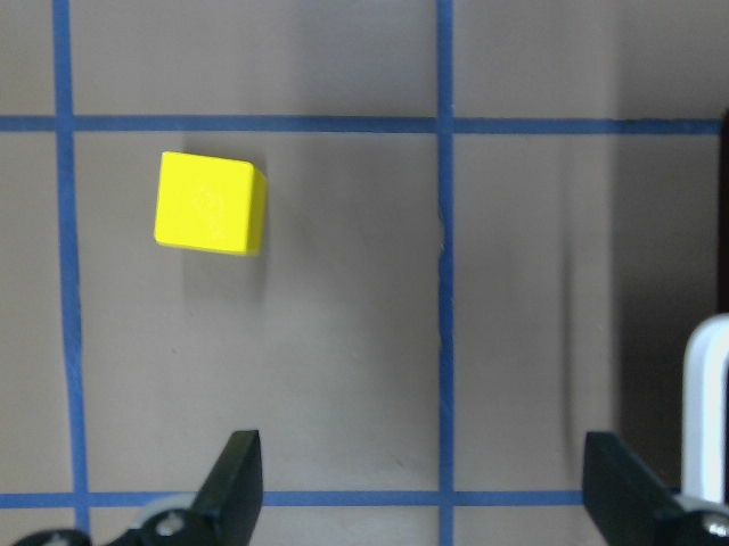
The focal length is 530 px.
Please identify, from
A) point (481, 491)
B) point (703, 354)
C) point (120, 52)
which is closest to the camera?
point (703, 354)

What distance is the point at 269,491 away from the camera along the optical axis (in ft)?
1.180

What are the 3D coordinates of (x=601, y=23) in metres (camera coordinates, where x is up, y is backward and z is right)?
(0.161, -0.343, 0.147)

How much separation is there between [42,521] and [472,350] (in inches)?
12.25

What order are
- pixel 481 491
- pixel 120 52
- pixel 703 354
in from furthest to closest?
pixel 481 491 > pixel 120 52 > pixel 703 354

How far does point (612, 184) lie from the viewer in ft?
1.149

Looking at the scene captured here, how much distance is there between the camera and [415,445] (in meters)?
0.359

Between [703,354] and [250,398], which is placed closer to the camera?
[703,354]

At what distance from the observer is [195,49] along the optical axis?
1.106ft

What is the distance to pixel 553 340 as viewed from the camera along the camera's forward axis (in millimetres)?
356

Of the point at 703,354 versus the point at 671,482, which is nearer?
the point at 703,354

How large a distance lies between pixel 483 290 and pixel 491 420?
0.088 m

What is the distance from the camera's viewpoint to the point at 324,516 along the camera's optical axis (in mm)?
361

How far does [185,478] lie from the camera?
35.8 centimetres

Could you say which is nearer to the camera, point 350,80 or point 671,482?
point 350,80

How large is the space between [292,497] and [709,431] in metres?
0.260

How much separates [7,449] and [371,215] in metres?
0.288

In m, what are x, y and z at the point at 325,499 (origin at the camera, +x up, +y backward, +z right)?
(-0.155, -0.361, -0.033)

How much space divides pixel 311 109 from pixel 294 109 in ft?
0.036

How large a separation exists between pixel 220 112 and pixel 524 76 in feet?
0.646

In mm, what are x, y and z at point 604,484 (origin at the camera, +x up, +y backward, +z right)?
(-51, -127, 55)

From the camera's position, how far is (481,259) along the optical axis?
35.2 cm

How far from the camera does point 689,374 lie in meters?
0.202
